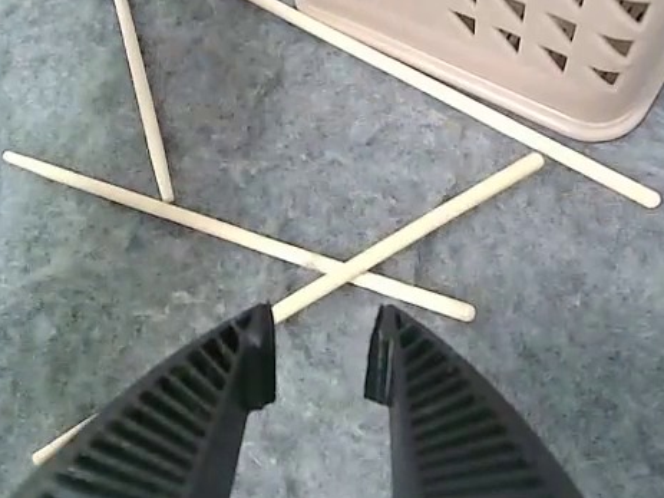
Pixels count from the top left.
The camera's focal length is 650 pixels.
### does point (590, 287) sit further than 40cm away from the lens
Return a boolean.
False

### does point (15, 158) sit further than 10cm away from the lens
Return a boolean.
True

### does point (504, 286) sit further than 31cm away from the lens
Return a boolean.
False

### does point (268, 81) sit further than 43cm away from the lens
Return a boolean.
False

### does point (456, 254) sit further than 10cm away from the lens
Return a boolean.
True

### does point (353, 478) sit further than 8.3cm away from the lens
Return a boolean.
True

